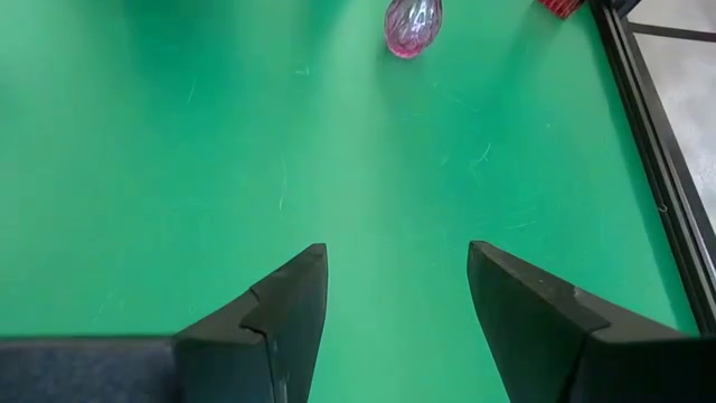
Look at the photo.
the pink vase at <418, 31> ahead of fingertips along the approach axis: 321 mm
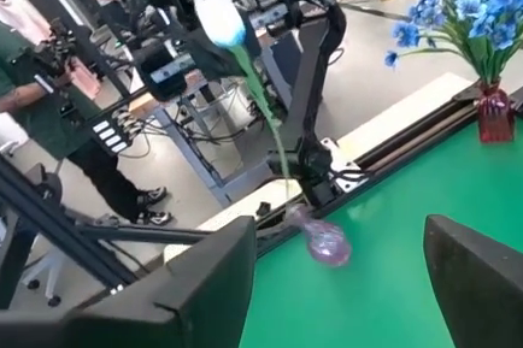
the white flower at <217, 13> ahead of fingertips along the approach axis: 286 mm
